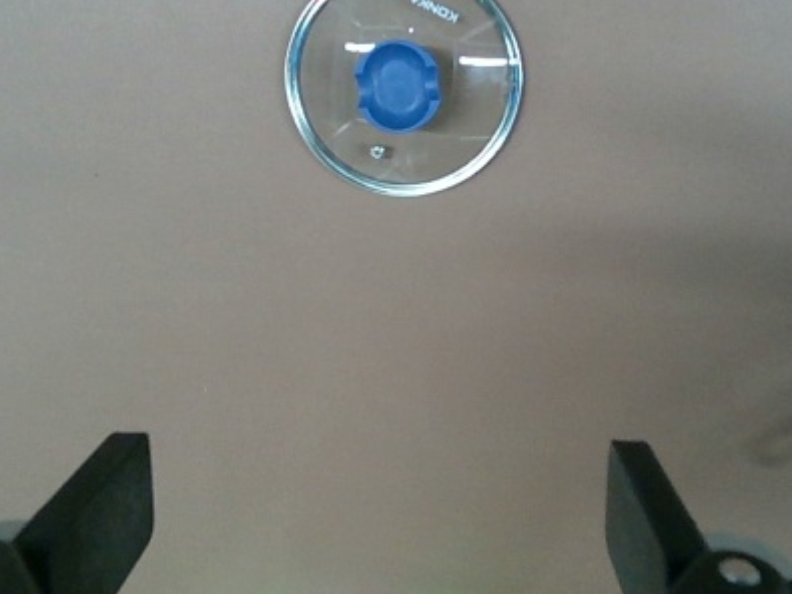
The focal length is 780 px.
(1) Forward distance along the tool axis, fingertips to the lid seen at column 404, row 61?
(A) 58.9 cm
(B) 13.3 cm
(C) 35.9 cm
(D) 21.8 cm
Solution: (C) 35.9 cm
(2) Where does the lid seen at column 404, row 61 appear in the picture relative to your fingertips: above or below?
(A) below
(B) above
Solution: (B) above
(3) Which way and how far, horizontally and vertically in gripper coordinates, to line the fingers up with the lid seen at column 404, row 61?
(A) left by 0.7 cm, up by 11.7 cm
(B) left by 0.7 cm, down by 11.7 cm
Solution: (A) left by 0.7 cm, up by 11.7 cm
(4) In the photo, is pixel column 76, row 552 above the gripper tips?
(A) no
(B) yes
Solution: (A) no
